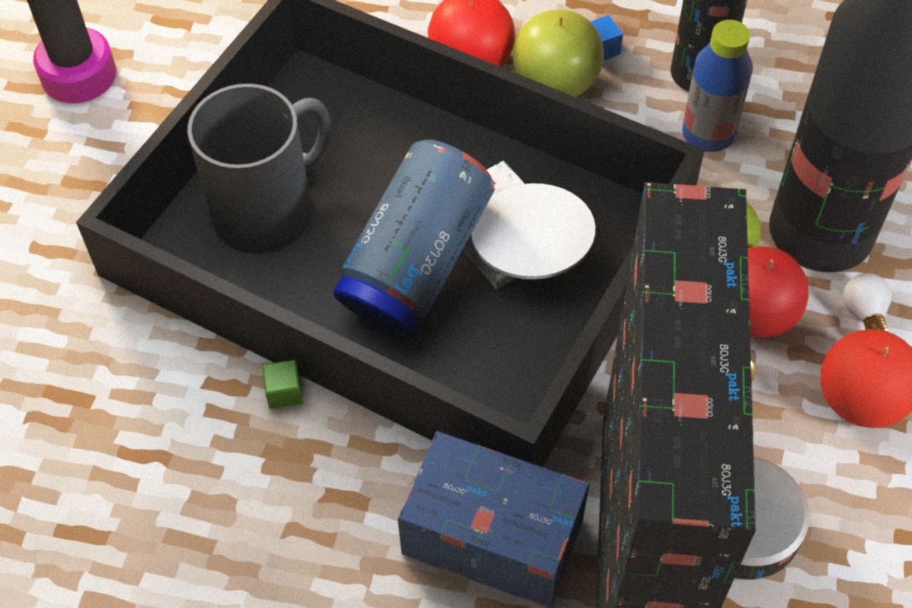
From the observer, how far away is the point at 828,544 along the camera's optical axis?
38.64 inches

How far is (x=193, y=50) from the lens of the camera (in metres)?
1.25

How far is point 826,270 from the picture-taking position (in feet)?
3.63

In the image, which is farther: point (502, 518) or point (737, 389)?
point (502, 518)

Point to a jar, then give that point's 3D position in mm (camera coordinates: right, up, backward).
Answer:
(415, 236), at (-31, 51, -1025)

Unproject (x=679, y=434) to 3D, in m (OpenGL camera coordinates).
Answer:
(0.115, -0.067, -0.697)

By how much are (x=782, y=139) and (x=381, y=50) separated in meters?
0.36

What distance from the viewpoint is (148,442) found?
103.1cm

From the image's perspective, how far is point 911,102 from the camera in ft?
3.06

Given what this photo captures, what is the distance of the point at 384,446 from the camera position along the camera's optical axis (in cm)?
102.8

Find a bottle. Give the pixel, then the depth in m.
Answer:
(719, 88), 1.110 m

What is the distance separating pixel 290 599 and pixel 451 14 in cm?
52.1

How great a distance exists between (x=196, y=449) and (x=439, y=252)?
0.24 metres

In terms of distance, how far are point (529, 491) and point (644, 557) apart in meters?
0.23

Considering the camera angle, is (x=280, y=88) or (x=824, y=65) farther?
(x=280, y=88)

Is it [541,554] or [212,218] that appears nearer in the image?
[541,554]

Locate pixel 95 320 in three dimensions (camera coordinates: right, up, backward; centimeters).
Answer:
(-29.1, -1.3, -109.1)

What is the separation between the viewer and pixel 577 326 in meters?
1.08

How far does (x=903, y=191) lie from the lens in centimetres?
115.3
